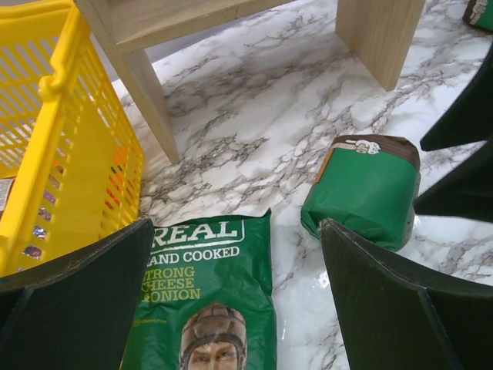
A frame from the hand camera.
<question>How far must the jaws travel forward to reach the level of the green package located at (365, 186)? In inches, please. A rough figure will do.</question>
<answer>5 inches</answer>
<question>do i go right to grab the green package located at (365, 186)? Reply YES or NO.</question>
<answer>YES</answer>
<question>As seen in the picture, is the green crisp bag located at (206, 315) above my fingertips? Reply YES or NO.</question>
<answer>NO</answer>
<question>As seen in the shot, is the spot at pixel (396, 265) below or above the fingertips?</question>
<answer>Below</answer>
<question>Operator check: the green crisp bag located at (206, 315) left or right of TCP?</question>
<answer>Left</answer>
